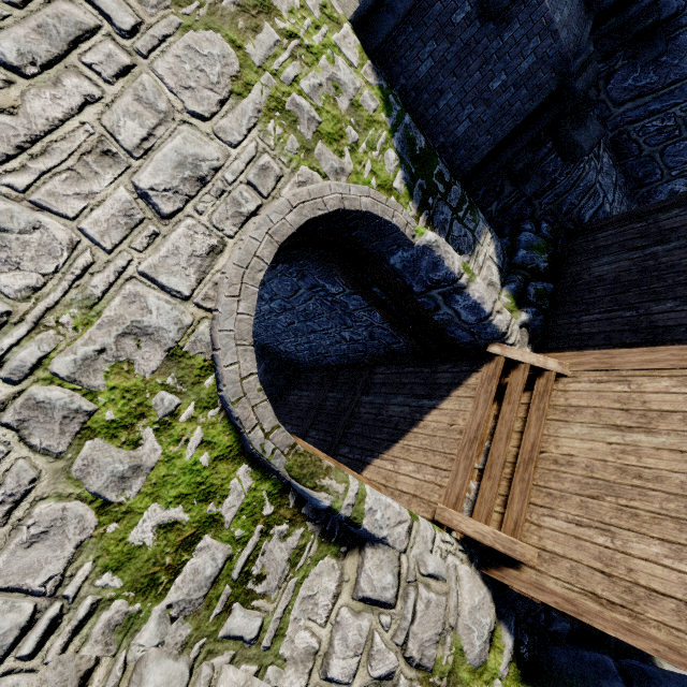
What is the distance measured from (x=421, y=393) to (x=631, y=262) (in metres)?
3.73

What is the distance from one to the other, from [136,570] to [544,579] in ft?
13.0

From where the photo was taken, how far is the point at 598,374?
4.57 m

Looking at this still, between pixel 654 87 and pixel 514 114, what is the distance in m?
3.61

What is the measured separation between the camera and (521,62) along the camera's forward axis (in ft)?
15.8

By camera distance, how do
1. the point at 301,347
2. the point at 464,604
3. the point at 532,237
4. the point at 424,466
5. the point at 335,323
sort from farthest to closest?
1. the point at 301,347
2. the point at 335,323
3. the point at 532,237
4. the point at 424,466
5. the point at 464,604

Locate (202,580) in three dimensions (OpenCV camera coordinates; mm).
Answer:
(-1096, 1838, 2668)

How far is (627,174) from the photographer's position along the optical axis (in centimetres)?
761

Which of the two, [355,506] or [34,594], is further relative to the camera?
[355,506]

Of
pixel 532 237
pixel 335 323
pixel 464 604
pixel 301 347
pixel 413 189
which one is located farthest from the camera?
pixel 301 347

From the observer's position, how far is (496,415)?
527 cm

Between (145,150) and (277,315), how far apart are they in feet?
19.8

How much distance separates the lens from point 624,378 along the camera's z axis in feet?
14.1

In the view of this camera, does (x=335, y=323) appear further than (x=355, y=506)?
Yes

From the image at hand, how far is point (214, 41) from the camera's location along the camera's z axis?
3109 millimetres

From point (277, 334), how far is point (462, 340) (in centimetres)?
569

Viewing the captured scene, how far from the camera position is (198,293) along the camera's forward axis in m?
2.84

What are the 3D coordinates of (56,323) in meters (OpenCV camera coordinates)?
(-1.91, -0.13, 2.29)

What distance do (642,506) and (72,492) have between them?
16.5 ft

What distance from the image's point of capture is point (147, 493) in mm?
2506

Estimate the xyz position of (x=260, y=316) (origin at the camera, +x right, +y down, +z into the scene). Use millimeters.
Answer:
(-2242, -738, 9258)

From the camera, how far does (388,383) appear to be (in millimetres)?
6773

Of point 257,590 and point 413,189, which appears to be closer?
point 257,590
